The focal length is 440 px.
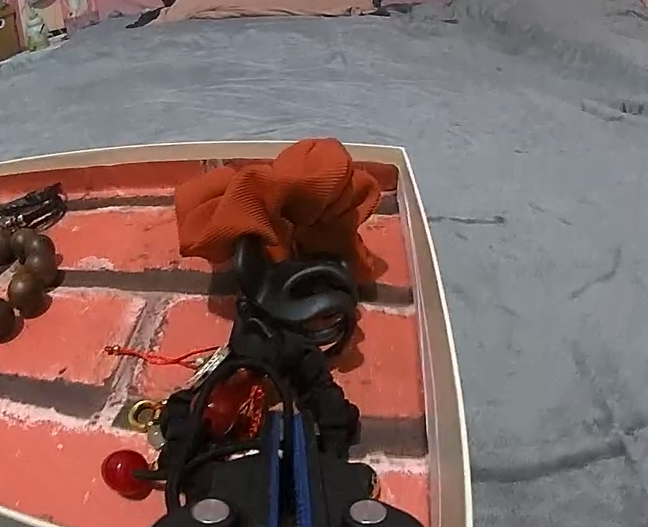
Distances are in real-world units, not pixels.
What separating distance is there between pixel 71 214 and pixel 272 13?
114.2 centimetres

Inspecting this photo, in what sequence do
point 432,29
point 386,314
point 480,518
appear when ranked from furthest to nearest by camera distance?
point 432,29 → point 386,314 → point 480,518

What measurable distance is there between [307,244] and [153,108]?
0.363 meters

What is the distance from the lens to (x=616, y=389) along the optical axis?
16.5cm

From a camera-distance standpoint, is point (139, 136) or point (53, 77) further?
point (53, 77)

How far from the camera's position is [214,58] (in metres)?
0.632

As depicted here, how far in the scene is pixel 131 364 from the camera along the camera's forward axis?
167 millimetres

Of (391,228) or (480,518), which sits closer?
(480,518)

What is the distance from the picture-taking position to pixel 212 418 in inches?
5.01

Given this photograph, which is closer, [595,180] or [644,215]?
[644,215]

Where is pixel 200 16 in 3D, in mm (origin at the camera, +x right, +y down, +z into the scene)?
(-344, -747, 1145)

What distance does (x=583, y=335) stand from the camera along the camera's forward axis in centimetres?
19.2

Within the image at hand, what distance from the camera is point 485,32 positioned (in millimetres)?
999

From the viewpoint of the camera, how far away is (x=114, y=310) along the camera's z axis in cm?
19.2

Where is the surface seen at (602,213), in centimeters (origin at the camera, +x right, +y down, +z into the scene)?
(21.3, -4.3, 29.0)

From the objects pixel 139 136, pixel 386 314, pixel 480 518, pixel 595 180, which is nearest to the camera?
pixel 480 518

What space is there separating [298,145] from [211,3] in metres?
1.388

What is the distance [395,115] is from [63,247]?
322 millimetres

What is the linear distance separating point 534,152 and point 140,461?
39.5 centimetres

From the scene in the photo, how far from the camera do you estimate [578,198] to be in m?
0.307

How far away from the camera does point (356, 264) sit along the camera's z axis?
18.4 centimetres

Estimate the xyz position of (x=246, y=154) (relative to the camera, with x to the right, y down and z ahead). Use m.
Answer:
(-0.048, -0.070, 0.275)

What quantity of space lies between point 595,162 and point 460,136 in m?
0.142
